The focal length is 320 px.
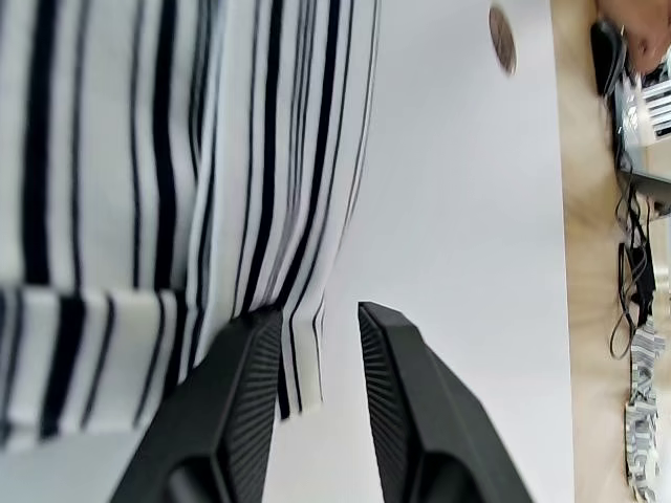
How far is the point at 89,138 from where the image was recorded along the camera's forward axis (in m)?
0.086

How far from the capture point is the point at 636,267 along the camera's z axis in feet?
1.650

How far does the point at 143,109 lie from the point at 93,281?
0.051 metres

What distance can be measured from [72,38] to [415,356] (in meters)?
0.120

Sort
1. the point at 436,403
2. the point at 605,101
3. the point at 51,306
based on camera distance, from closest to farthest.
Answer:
the point at 436,403
the point at 51,306
the point at 605,101

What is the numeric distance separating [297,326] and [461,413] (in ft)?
0.188

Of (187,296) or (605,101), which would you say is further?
(605,101)

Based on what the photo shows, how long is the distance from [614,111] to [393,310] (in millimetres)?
632

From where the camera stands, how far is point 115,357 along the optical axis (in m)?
0.087

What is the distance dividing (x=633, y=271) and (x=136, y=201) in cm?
66.4

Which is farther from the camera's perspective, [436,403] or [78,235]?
[78,235]

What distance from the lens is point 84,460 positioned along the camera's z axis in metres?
0.086

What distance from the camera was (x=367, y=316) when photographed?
3.24 inches

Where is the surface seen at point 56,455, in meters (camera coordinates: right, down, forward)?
(-0.073, 0.048, 0.083)

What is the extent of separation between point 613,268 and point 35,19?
1.985 feet

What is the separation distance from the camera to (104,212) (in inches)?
3.42

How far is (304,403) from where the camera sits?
0.107 metres

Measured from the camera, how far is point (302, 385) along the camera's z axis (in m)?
0.106

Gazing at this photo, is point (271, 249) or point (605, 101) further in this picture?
point (605, 101)

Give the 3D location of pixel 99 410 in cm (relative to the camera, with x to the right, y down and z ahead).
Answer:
(-6.3, 3.7, 8.6)

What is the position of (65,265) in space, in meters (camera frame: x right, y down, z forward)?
(-0.070, -0.002, 0.083)

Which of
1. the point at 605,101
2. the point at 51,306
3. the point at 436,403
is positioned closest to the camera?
the point at 436,403

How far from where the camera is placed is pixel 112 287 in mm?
86
